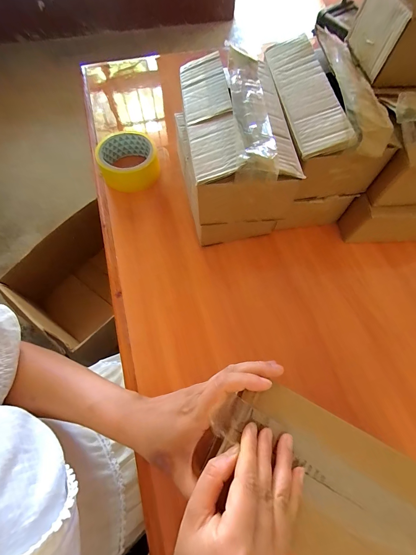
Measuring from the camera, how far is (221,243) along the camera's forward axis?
40.6cm

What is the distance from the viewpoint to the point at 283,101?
0.324m

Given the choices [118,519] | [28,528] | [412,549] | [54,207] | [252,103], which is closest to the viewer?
[28,528]

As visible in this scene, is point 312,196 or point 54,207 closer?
point 312,196

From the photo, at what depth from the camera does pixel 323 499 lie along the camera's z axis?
22.4 cm

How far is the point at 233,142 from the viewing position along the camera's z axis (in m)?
0.275

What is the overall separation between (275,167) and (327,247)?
196 millimetres

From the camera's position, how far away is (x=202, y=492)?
20.8cm

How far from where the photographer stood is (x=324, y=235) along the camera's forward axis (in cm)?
40.7

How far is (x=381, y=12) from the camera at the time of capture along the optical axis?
31.3 centimetres

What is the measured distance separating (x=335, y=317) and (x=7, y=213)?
1707 mm

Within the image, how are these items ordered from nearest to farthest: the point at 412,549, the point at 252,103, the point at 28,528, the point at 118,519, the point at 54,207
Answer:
the point at 28,528
the point at 412,549
the point at 252,103
the point at 118,519
the point at 54,207

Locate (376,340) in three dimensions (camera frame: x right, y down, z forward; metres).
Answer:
(0.235, 0.088, 0.368)

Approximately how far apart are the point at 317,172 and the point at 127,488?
0.467 metres

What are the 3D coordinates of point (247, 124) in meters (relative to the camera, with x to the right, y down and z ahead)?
(0.042, -0.159, 0.277)

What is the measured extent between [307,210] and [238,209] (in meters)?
0.127

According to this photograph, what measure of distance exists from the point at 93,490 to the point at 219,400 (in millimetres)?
217

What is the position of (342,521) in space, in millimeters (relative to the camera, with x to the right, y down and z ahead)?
(110, 199, 217)

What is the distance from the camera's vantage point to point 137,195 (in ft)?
1.483

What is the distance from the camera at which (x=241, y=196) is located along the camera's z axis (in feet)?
0.949

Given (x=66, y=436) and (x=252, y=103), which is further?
(x=66, y=436)

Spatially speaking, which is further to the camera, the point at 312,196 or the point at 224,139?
the point at 312,196

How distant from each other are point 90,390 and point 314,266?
13.34 inches
